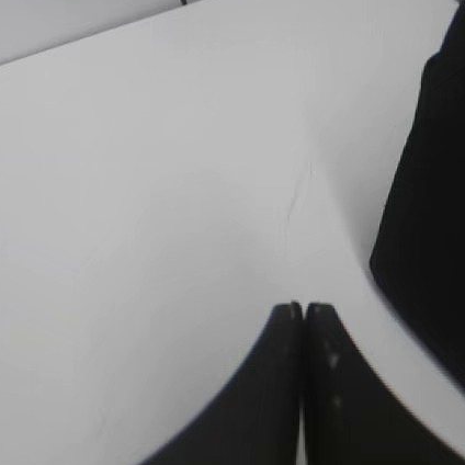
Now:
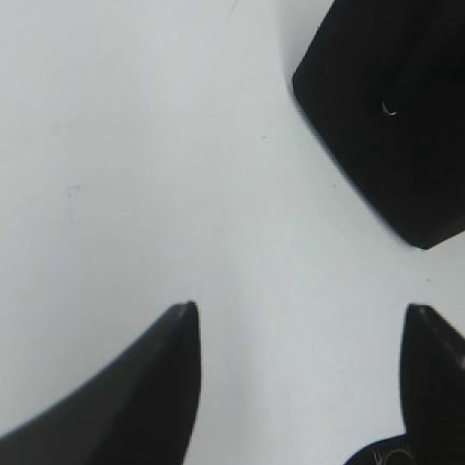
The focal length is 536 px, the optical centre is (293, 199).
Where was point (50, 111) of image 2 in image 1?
[39, 385]
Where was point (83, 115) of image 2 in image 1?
[78, 380]
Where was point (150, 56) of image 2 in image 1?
[148, 276]
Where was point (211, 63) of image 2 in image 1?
[220, 263]
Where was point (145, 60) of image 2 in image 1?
[143, 284]
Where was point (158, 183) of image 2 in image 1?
hidden
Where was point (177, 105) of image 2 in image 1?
[188, 332]
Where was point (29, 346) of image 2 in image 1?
out of view
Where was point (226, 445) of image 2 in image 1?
out of view
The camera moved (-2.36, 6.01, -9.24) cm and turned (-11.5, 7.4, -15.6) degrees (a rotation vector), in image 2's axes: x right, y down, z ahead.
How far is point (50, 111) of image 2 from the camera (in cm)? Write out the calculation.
In image 1: (39, 385)
Lens distortion: small
Corrected for the turn = (39, 385) rotated by (11.5, -7.4, 15.6) degrees = (-69, 195)
Parallax in x = -69 - 50 = -119 px
Pixels from centre = -69 - 293 = -362 px
Depth = (focal length * move right - pixels from centre * move ahead) / parallax = (536 * (-2.36) - (-362) * (-9.24)) / (-119) = (-1264.96 - 3344.88) / (-119) = -4609.84 / (-119) = 38.7 cm
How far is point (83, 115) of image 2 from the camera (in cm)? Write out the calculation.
In image 1: (78, 380)
Lens distortion: small
Corrected for the turn = (78, 380) rotated by (11.5, -7.4, 15.6) degrees = (-25, 201)
Parallax in x = -25 - 83 = -108 px
Pixels from centre = -25 - 293 = -318 px
Depth = (focal length * move right - pixels from centre * move ahead) / parallax = (536 * (-2.36) - (-318) * (-9.24)) / (-108) = (-1264.96 - 2938.32) / (-108) = -4203.28 / (-108) = 38.9 cm
